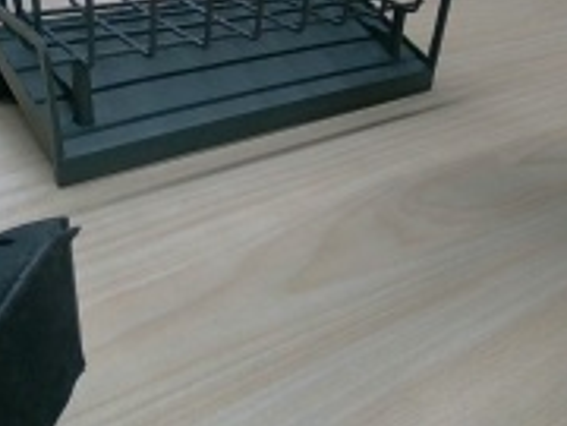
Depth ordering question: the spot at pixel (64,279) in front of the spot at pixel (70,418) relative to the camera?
yes
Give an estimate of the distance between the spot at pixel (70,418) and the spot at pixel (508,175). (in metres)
~0.230 m
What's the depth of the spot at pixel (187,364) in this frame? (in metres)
~0.203 m
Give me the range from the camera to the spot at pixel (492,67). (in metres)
~0.455 m
